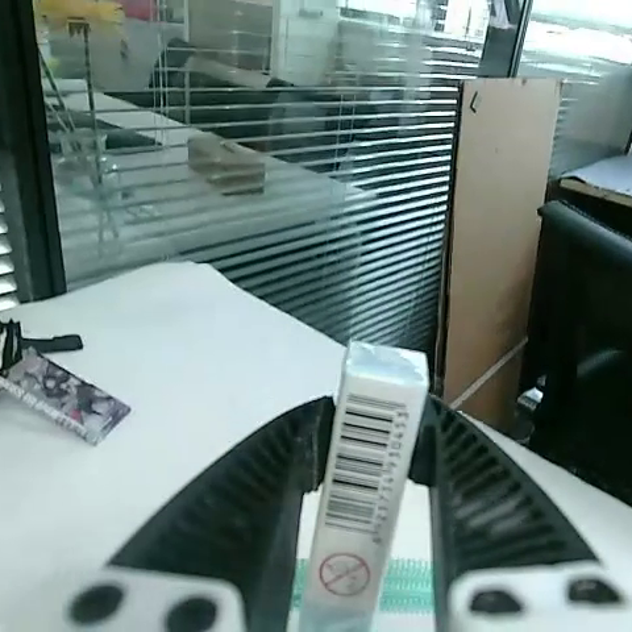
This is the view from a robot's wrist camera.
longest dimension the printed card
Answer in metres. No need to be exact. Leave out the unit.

0.10

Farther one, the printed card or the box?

printed card

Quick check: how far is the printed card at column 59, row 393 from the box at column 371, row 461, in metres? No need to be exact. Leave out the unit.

0.45

